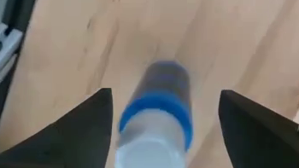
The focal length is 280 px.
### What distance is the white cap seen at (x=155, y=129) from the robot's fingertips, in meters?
0.02 m.

